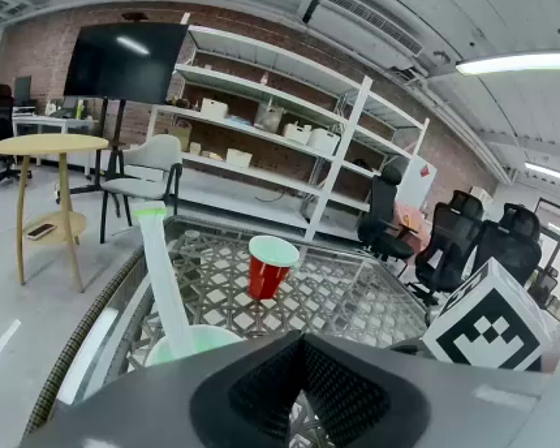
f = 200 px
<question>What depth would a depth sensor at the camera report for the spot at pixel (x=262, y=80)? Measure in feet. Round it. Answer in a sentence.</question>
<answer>The camera is separated from the spot at pixel (x=262, y=80) by 6 feet.</answer>
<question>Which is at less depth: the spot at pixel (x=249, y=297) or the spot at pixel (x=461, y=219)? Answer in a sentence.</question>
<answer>Of the two, the spot at pixel (x=249, y=297) and the spot at pixel (x=461, y=219), the one nearest the camera is the spot at pixel (x=249, y=297).</answer>
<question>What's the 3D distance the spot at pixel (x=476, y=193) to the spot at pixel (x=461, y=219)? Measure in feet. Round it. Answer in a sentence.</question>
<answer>In the real scene, the spot at pixel (x=476, y=193) and the spot at pixel (x=461, y=219) are separated by 11 feet, point to point.</answer>
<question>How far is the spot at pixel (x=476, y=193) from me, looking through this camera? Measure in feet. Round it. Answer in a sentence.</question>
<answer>The estimated depth of the spot at pixel (x=476, y=193) from the camera is 10 feet.</answer>
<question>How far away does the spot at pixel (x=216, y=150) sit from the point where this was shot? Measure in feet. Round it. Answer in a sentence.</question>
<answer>The spot at pixel (x=216, y=150) has a depth from the camera of 8 feet.</answer>
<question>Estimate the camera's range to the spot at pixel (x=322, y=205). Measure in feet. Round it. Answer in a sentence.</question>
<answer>The distance from the camera to the spot at pixel (x=322, y=205) is 7 feet.</answer>
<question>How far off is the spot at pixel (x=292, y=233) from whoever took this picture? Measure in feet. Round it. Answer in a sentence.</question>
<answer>As far as I can tell, the spot at pixel (x=292, y=233) is 8 feet from the camera.</answer>
